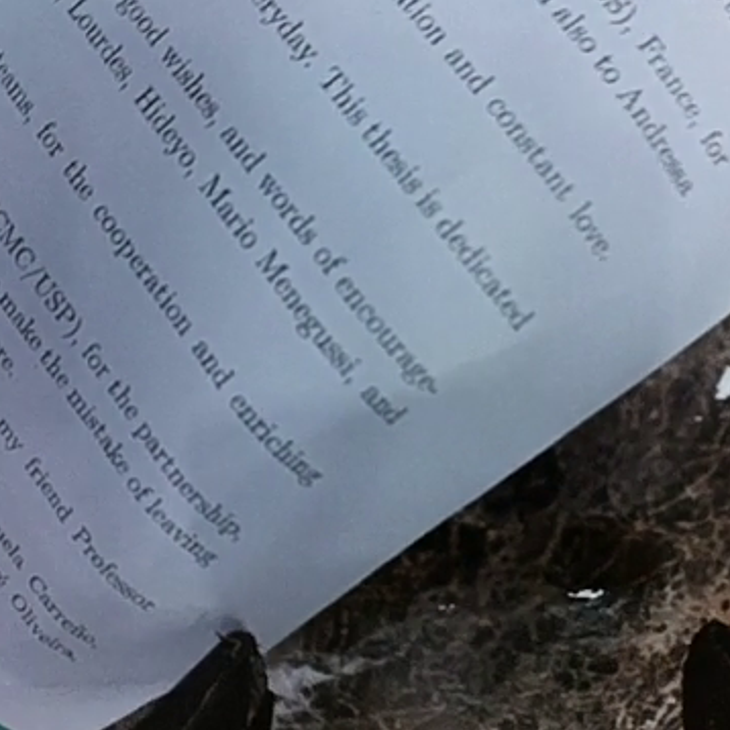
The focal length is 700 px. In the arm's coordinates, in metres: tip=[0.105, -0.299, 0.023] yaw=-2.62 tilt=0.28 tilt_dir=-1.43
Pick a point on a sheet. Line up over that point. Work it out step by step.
Sheet: at (335, 211)
Spot straight below the gripper: (469, 618)
Gap right in the image ≈ -0.016 m
Gap up in the image ≈ 0.066 m
Image right, in the arm's axes = (cos(yaw), sin(yaw)) = (cos(-2.62), sin(-2.62)) = (-0.867, -0.498)
Image up, in the arm's axes = (-sin(yaw), cos(yaw)) = (0.498, -0.867)
Move = gap right × image right + gap up × image up = -0.016 × (-0.867, -0.498) + 0.066 × (0.498, -0.867) = (0.047, -0.049) m
Goal = tip + move = (0.105, -0.299) + (0.047, -0.049) = (0.152, -0.348) m
Distance to move = √(0.047² + (-0.049)²) = 0.068 m
Lined up before the move (within 0.02 m)? 0.068 ≥ 0.02, so no
